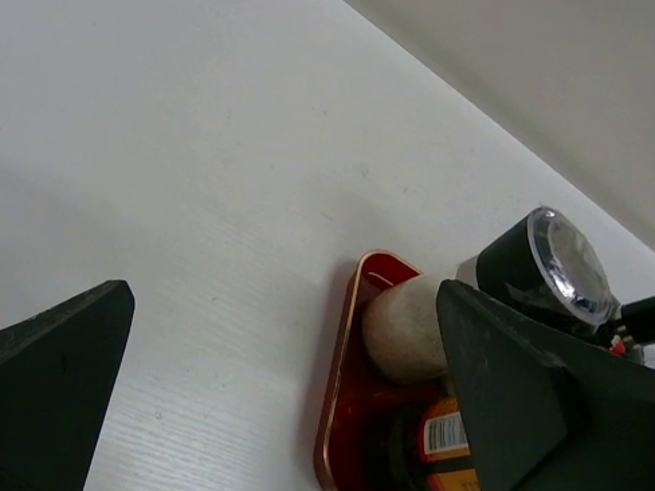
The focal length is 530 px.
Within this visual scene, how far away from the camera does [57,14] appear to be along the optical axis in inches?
11.98

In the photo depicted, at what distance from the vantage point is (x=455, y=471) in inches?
10.30

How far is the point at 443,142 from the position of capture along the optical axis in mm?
516

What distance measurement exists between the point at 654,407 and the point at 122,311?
12.3 centimetres

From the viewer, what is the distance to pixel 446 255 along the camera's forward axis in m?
0.437

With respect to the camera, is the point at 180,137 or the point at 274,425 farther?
the point at 180,137

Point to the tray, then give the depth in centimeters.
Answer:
(338,443), 29.3 centimeters

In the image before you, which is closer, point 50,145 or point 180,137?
point 50,145

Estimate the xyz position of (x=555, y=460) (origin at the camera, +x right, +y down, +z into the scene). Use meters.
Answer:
(0.036, 0.034, 0.085)

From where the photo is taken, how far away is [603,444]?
0.072 m

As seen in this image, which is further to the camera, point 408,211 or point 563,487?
point 408,211

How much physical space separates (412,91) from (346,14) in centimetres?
10.1

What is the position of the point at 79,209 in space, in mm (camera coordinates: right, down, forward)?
(-127, -18, 261)

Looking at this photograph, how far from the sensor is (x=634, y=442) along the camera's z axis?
6.5 centimetres

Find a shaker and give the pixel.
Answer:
(546,263)

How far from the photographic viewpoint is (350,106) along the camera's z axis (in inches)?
17.59

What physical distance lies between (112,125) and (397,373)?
0.742 ft

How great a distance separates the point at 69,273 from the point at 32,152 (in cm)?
6.9

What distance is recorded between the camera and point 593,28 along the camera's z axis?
1.782ft
